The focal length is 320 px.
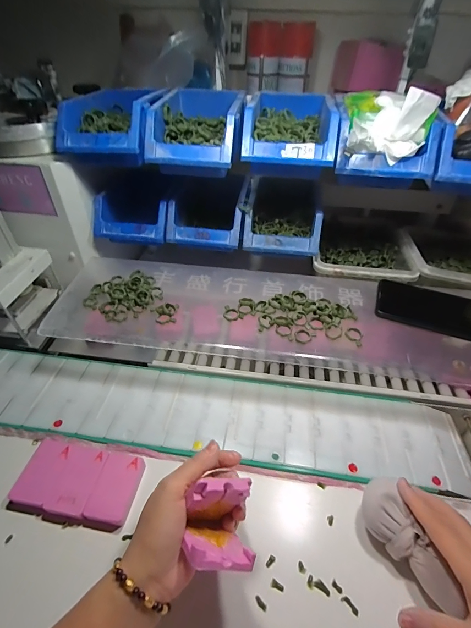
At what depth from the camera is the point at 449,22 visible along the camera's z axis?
0.62 metres

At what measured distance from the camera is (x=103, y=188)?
1.819 feet

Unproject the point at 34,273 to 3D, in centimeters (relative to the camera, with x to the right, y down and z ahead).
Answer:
(-33.2, -6.8, 52.5)

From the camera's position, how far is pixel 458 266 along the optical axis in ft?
1.80

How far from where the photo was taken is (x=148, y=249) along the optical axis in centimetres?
75.7

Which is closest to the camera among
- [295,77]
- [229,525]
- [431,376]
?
[229,525]

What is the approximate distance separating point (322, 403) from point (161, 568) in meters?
0.28

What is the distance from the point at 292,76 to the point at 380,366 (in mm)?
587

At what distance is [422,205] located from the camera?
593 mm

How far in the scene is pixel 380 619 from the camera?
29.2cm

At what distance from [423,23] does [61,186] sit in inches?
21.24

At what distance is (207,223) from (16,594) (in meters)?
0.59

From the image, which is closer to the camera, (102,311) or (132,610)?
(132,610)

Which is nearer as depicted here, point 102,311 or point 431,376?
point 102,311

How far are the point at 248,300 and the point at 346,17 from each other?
665mm

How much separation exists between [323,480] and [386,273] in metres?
0.31

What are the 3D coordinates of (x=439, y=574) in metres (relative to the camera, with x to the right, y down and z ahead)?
(0.179, 0.229, 0.279)

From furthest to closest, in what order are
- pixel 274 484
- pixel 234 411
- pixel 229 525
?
pixel 234 411 > pixel 274 484 > pixel 229 525

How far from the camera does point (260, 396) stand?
1.490 ft

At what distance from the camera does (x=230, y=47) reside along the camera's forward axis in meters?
0.66

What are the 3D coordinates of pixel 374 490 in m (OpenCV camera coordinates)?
(0.145, 0.184, 0.331)

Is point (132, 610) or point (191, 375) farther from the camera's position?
point (191, 375)

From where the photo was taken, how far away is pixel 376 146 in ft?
1.34
